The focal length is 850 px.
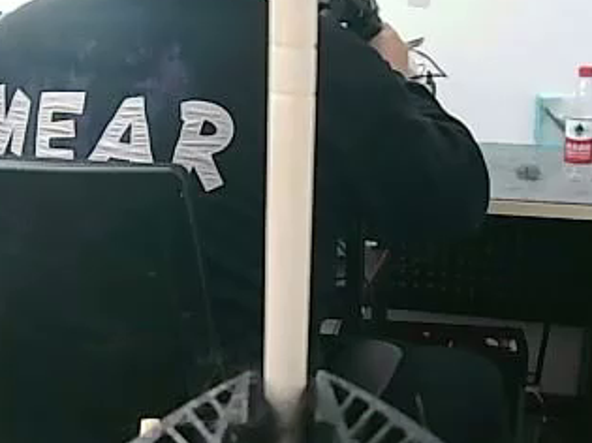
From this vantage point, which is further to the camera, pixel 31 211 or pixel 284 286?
pixel 31 211

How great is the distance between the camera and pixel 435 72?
5.925 ft

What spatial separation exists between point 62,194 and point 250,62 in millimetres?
197

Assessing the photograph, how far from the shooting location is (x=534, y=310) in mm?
1786

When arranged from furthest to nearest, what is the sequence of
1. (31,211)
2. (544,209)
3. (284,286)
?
(544,209) → (31,211) → (284,286)

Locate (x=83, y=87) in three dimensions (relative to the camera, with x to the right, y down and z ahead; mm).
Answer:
(-181, -115, 743)

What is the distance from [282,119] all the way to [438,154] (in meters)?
0.672

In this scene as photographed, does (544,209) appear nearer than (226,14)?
No

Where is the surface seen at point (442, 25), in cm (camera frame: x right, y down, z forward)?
(30.5, -40.8, 177.1)

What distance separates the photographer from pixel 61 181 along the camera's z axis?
619mm

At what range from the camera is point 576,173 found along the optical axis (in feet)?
5.213

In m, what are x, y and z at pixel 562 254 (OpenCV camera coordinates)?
(0.548, 0.067, 1.725)

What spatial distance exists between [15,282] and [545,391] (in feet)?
4.752

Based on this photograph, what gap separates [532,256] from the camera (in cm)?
174.4

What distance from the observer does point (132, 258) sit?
2.100 feet

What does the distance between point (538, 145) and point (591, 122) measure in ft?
0.668

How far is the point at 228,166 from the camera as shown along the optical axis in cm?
71.2

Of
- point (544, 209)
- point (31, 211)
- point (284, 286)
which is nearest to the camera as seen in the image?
point (284, 286)

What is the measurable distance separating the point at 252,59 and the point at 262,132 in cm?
6.3

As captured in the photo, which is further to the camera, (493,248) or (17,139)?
(493,248)

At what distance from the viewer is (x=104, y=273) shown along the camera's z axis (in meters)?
0.650

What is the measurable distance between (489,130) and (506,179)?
24.8cm

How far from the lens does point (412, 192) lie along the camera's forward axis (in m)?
0.793
